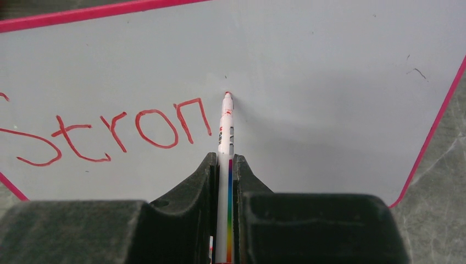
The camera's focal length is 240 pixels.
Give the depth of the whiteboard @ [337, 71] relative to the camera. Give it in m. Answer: 0.19 metres.
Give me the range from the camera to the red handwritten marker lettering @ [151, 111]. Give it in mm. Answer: 191 millimetres.
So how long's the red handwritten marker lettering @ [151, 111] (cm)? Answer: 4 centimetres.
